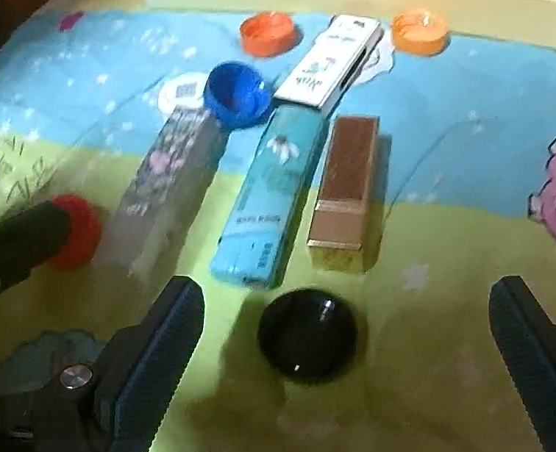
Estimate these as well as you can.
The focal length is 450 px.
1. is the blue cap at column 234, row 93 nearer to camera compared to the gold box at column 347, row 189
no
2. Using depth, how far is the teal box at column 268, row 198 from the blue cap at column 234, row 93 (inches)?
About 2.5 in apart.
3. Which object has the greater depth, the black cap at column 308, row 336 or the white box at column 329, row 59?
The white box is farther.
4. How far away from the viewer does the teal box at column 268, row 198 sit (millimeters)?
165 mm from the camera.
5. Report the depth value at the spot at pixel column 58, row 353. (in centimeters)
Close to 15.3 cm.
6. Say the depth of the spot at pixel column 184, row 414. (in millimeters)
Around 135 mm.
